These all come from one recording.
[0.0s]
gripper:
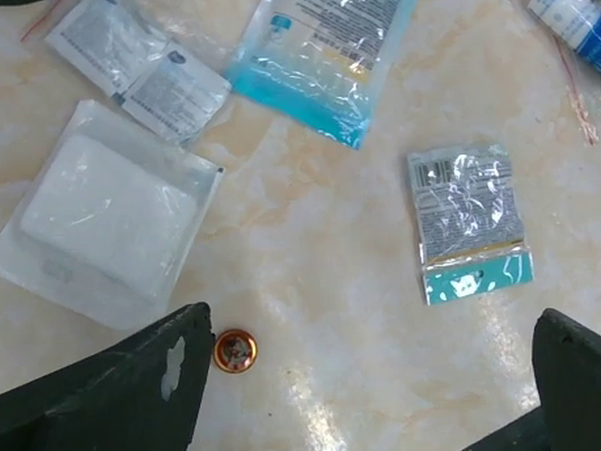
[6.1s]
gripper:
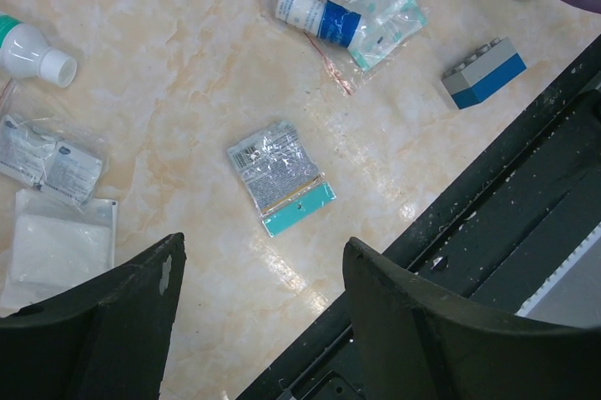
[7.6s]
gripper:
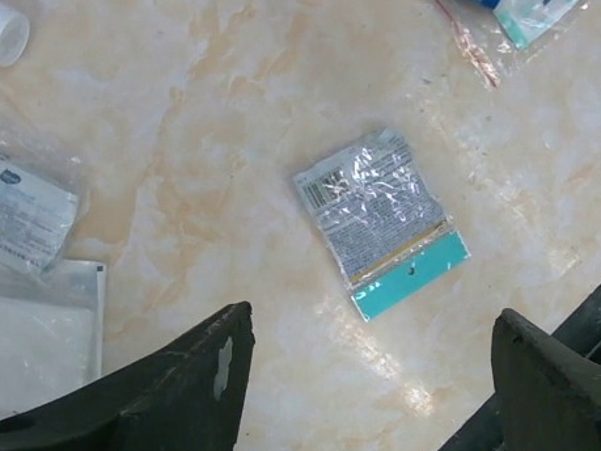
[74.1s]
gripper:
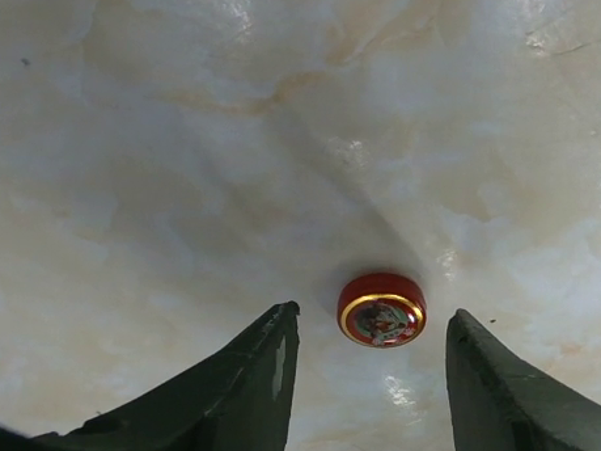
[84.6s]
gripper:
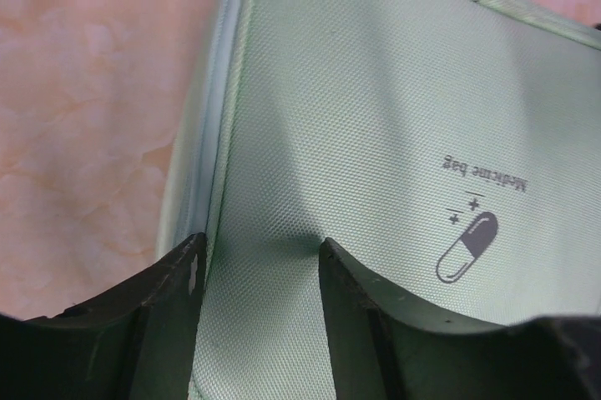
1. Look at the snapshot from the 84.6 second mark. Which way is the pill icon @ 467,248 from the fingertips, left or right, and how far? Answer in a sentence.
I'd say 10 cm right.
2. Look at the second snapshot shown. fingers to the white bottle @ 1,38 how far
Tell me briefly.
Looks like 29 cm.
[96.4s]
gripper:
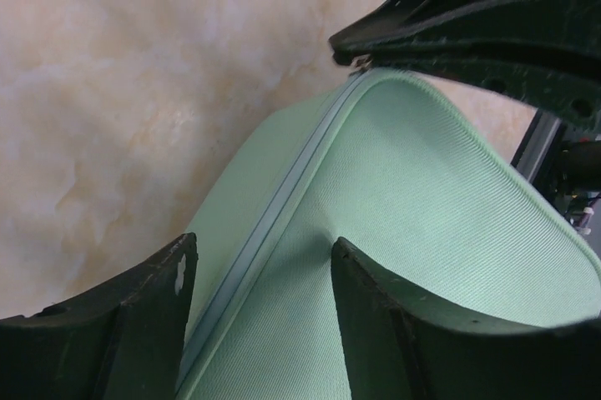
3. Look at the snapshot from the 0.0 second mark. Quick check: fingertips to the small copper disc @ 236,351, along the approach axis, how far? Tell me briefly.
Around 9 cm to go.
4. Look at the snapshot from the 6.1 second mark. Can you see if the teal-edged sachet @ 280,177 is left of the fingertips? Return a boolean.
False
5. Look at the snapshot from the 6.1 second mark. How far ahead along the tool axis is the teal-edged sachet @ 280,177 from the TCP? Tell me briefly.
About 16 cm.
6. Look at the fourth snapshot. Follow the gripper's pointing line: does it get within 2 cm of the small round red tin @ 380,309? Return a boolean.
True
